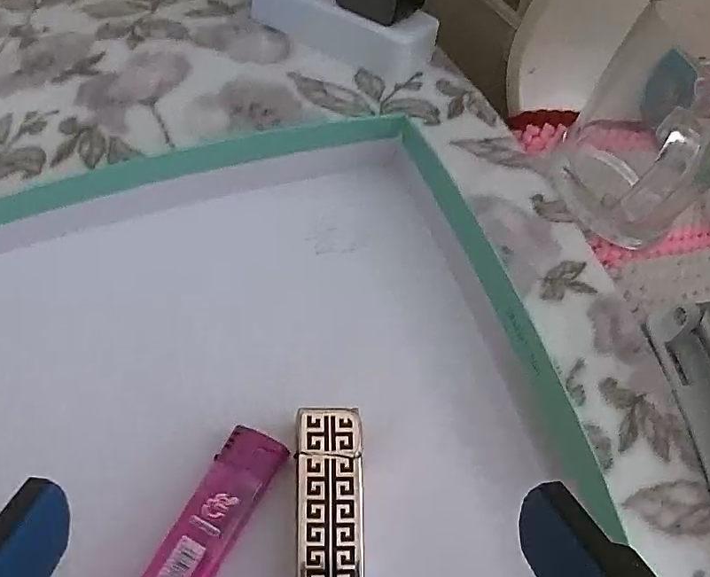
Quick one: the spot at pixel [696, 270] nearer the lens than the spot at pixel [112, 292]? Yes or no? No
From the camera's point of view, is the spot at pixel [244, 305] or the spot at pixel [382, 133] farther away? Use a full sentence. Of the spot at pixel [382, 133] and the spot at pixel [244, 305], the one with the larger depth is the spot at pixel [382, 133].
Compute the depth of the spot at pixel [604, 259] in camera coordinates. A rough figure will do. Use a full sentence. The spot at pixel [604, 259] has a depth from the camera of 26 cm.
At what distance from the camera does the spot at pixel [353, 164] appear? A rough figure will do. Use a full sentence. The depth at the spot at pixel [353, 164] is 25 cm.
